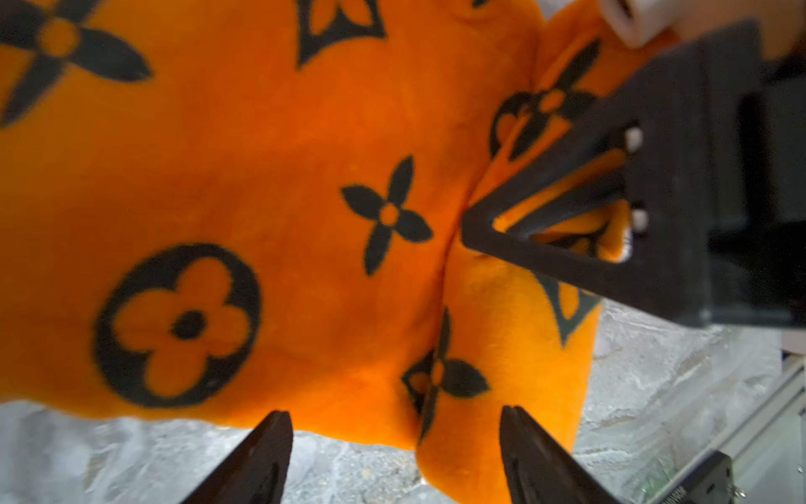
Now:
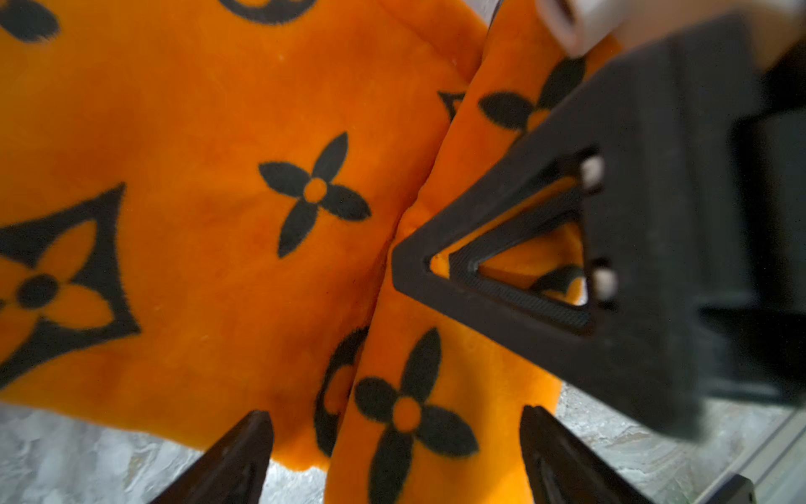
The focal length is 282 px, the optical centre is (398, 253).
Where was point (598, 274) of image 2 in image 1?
moved
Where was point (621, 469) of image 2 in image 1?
[605, 450]
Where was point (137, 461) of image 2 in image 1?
[96, 462]
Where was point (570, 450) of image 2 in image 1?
on the gripper
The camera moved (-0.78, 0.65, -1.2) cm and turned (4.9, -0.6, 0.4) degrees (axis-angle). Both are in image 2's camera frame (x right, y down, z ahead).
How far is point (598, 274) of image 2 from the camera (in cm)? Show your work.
In image 1: it moved, so can't triangulate
Estimated depth: about 5.6 cm
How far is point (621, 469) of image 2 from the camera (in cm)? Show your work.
In image 1: (605, 450)
Lens distortion: small, but non-square pixels can throw off triangulation
Estimated depth: about 22.4 cm
